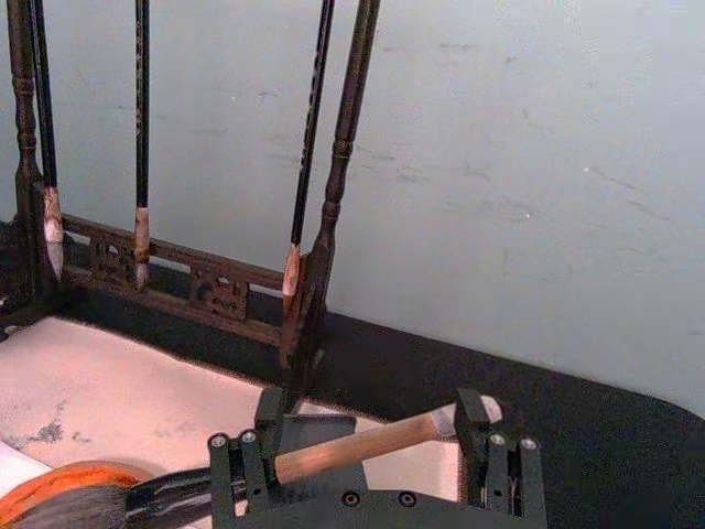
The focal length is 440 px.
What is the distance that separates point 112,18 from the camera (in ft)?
1.482

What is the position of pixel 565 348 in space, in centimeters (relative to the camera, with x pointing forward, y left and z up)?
(45.2, -22.6, -8.8)

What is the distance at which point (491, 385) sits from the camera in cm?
41.4

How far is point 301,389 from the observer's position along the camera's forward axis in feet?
1.106

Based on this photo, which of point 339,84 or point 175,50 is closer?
point 339,84

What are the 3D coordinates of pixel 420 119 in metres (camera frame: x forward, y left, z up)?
(0.411, -0.066, 0.138)

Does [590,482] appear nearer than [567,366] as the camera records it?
Yes

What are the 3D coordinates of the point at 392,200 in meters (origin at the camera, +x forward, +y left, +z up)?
(0.444, -0.043, 0.066)

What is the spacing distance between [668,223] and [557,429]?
0.210 m

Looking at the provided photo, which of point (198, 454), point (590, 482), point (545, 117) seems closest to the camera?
point (198, 454)

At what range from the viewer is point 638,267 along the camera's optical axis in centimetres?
40.7

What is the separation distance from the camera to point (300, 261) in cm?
29.7

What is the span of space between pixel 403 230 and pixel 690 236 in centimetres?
25.9

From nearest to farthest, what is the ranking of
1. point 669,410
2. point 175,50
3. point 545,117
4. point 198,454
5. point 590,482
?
point 198,454
point 590,482
point 545,117
point 669,410
point 175,50

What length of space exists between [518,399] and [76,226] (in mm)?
410

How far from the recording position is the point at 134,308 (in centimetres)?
42.2

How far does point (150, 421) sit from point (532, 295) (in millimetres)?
364

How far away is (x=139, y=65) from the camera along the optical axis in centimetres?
27.7

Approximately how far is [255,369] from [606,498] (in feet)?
0.935

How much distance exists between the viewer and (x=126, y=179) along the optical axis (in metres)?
0.514

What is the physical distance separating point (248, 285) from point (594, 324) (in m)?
0.345

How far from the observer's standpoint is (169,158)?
0.491 metres

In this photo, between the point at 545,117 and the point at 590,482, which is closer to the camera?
the point at 590,482
